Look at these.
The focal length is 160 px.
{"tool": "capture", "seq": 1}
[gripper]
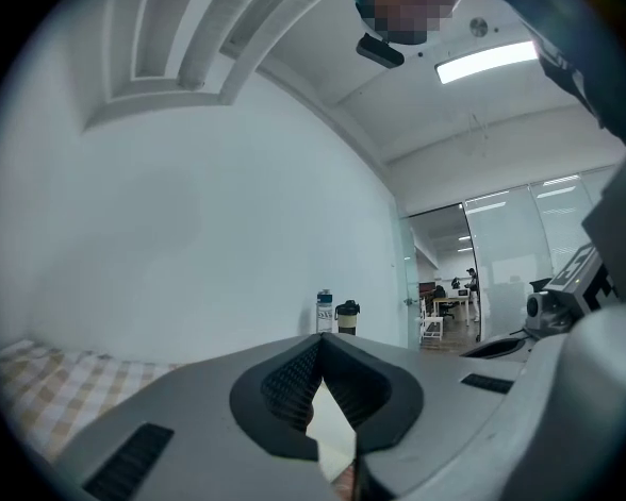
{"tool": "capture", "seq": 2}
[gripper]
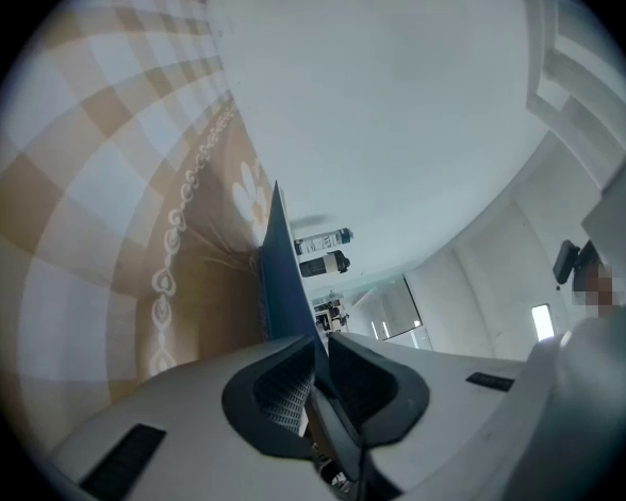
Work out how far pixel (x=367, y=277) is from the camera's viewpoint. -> 6.9 feet
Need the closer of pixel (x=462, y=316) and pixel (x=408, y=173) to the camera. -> Pixel (x=408, y=173)
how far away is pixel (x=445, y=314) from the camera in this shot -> 7.7 feet
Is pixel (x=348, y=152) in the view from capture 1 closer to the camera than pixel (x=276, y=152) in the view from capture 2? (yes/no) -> No
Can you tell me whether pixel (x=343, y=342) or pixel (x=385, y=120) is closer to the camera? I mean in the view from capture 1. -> Pixel (x=343, y=342)
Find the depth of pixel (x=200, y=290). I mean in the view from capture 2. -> 0.4 feet
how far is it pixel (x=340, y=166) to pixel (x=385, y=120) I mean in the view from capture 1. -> 6.3 feet
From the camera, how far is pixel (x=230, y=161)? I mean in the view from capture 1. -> 2.0 feet
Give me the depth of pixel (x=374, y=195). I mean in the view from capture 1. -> 5.8 feet
